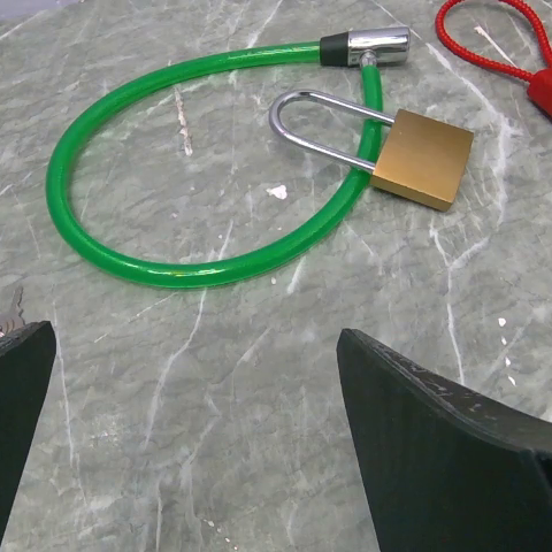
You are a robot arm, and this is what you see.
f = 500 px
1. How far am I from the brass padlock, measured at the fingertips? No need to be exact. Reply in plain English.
Estimated at 18 centimetres.
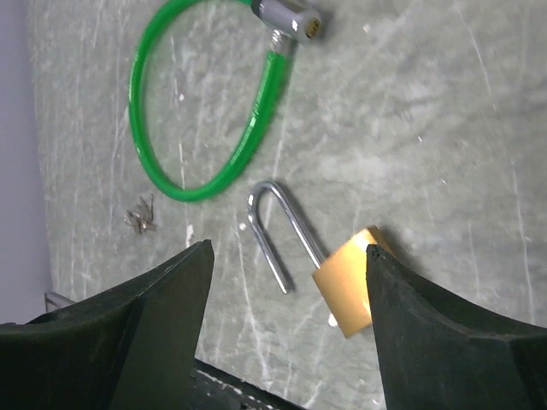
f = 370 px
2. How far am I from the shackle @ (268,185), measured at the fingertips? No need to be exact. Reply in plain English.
Estimated at 13 centimetres.
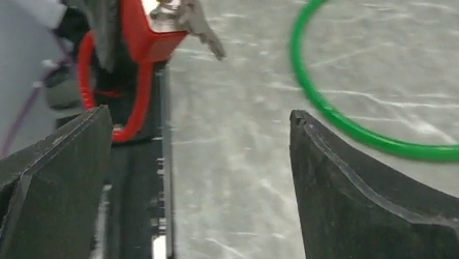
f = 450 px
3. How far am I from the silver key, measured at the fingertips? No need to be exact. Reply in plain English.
Estimated at 3 centimetres.
